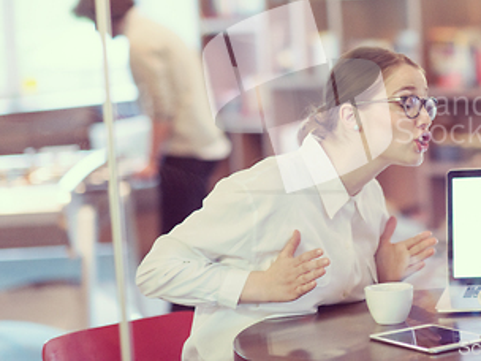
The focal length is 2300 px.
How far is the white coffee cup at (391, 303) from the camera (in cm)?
417.7
